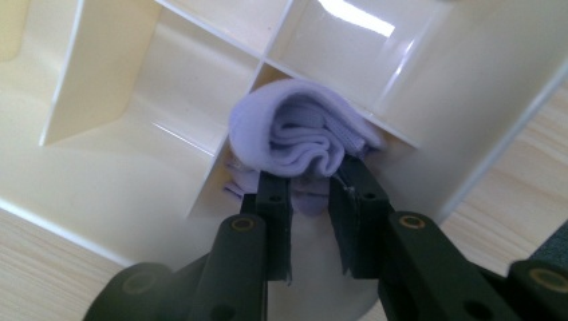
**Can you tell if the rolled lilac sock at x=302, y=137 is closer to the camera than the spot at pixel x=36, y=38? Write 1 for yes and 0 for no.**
1

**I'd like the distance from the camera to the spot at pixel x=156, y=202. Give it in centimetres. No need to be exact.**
About 11 cm from the camera.

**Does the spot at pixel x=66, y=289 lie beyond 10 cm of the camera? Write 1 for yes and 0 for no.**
1

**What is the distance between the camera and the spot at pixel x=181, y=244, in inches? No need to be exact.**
4 in, roughly.

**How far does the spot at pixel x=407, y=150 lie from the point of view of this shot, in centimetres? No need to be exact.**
10 cm or so.

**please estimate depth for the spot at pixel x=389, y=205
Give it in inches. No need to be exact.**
It's about 3 in away.

